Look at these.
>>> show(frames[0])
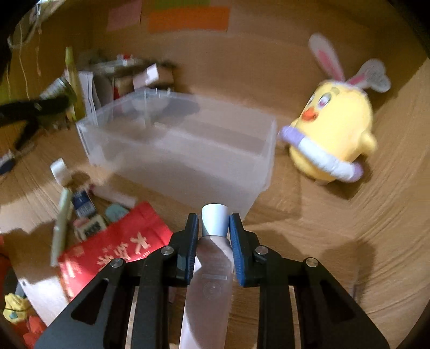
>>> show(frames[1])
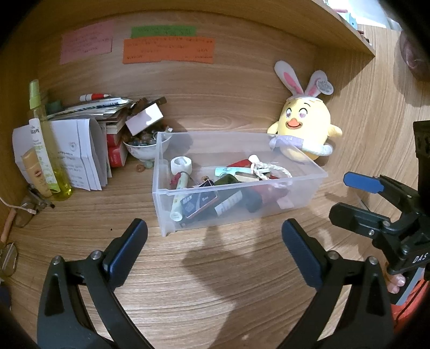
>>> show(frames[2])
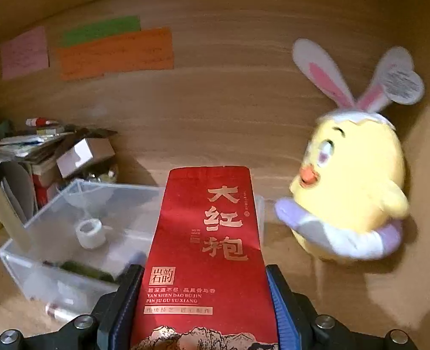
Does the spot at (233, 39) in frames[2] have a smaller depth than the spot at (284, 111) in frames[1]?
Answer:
yes
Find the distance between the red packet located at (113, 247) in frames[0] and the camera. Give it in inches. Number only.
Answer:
4.7
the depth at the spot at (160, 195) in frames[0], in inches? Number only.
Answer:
7.9
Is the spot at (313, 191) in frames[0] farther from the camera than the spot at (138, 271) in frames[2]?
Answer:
yes
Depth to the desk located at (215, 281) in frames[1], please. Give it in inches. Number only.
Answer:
6.0
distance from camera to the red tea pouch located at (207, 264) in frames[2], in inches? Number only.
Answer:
4.2
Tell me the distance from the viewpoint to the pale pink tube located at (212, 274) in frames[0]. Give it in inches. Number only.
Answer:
3.3
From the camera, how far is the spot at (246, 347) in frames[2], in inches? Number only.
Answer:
3.0
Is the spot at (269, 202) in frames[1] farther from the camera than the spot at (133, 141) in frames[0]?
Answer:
yes
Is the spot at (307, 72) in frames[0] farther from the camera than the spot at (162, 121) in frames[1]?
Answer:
no
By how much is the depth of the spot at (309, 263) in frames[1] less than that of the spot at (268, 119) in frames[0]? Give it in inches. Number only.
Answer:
7.0
